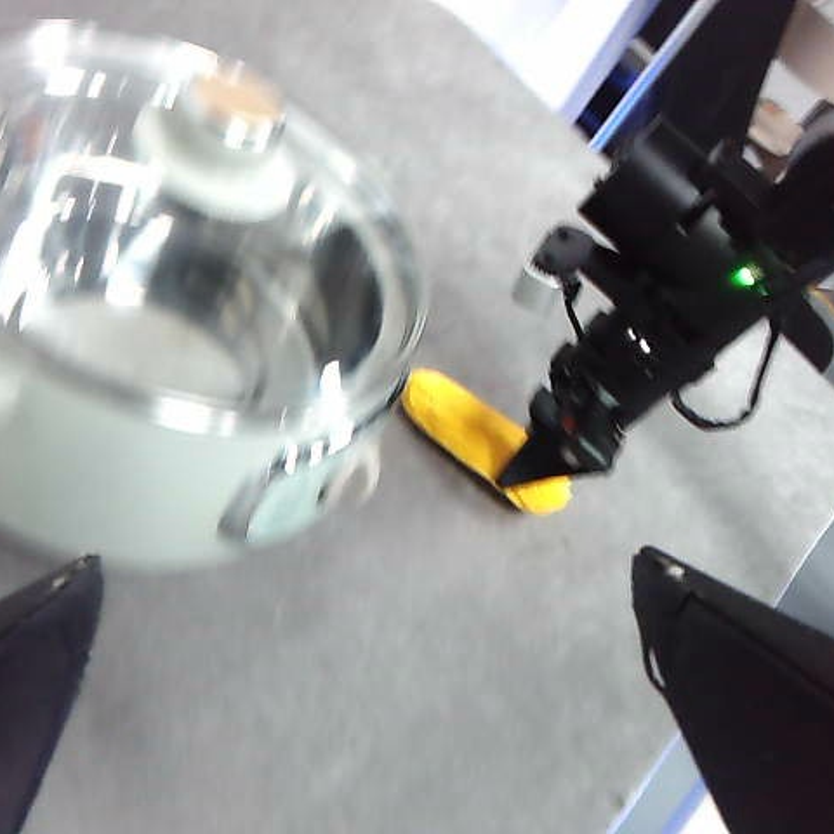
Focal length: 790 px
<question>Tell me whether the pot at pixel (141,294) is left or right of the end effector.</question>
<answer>left</answer>
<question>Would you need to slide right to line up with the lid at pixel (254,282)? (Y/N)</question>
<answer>N</answer>
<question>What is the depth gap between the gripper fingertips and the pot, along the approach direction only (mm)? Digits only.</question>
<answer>359</answer>
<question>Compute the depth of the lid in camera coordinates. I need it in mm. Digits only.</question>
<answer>465</answer>
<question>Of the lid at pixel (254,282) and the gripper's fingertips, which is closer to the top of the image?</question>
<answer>the lid at pixel (254,282)</answer>
